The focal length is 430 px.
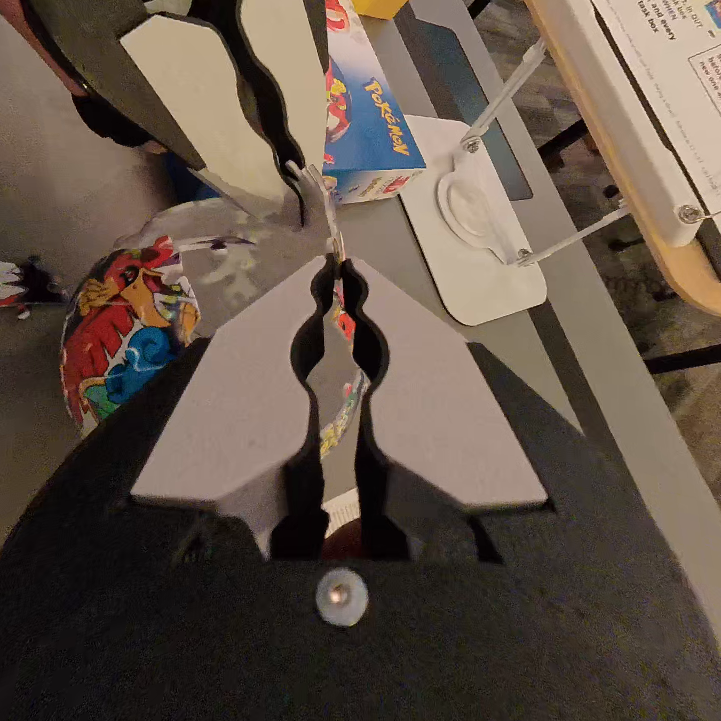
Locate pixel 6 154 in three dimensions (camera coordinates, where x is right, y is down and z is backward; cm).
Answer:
(-19.7, -11.5, -21.5)

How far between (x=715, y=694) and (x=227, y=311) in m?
0.127

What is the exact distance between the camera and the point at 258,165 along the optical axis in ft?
0.469

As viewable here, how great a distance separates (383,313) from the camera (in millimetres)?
104

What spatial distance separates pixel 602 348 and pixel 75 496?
1.813ft

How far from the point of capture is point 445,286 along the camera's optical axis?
15.17 inches

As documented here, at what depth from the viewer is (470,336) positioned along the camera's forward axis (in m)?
0.394

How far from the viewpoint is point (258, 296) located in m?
0.143

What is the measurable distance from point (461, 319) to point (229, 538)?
34.8 cm

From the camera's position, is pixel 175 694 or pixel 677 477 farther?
pixel 677 477

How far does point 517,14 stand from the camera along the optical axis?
2.396 metres

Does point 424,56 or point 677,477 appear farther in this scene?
point 677,477

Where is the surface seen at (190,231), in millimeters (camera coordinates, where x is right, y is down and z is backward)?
(-61, -48, -147)

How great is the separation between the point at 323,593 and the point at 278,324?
58 mm

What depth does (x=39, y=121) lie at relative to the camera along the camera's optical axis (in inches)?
8.92

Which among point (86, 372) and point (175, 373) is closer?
point (175, 373)

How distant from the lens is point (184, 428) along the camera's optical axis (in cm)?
7.5
